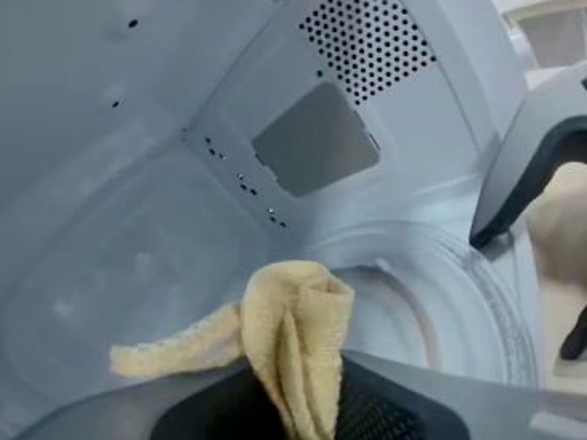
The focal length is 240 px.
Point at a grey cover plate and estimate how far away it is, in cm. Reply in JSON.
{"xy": [313, 140], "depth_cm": 18.4}
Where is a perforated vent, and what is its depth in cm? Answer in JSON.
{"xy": [361, 37], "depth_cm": 11.7}
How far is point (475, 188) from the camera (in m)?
0.145
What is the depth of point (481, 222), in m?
0.110
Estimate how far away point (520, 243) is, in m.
0.107
